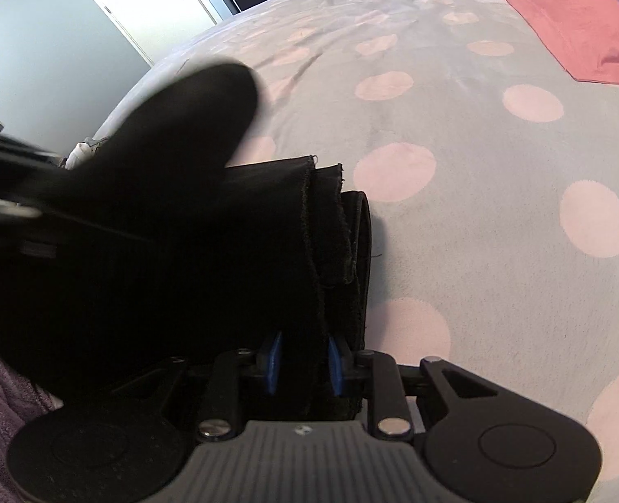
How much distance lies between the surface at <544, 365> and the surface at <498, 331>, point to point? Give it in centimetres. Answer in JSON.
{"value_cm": 3.6}

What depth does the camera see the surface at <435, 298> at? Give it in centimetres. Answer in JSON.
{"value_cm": 16.7}

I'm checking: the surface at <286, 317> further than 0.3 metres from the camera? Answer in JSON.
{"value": false}

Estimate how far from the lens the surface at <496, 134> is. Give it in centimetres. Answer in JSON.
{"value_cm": 20.8}

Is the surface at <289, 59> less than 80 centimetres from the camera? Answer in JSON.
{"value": true}

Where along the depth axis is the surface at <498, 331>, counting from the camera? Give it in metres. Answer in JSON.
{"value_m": 0.142}

